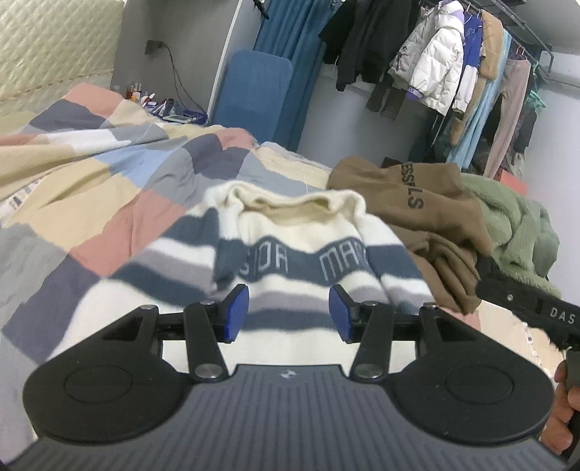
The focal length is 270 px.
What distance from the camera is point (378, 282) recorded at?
1.327 feet

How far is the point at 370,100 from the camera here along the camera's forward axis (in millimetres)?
2011

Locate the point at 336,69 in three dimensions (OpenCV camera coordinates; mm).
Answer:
(399, -1371, 2039)

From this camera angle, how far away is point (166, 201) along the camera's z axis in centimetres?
49.0

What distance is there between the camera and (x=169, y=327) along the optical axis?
3.41 inches

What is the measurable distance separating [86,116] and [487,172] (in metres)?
2.043

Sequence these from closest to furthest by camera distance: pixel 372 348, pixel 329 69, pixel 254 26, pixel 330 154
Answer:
pixel 372 348, pixel 254 26, pixel 329 69, pixel 330 154

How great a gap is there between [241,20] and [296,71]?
2.714 ft

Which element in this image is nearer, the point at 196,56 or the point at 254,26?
the point at 196,56

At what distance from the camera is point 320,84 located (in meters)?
2.111

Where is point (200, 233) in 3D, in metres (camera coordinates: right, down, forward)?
(-0.124, 0.007, 0.361)

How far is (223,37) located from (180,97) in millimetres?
440

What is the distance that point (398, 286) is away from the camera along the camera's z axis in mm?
391

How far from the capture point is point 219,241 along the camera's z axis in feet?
1.243

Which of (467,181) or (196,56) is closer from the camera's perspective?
(467,181)

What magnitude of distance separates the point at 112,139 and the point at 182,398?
2.218 feet

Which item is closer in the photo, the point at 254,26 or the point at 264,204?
the point at 264,204

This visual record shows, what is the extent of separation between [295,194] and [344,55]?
1.085m

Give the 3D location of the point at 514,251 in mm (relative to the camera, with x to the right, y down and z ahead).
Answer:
(645, 67, 578)

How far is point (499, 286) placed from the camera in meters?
0.165

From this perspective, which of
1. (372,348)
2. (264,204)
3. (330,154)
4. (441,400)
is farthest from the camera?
(330,154)

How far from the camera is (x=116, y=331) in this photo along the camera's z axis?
7.4cm

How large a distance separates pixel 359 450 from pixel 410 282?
413 mm
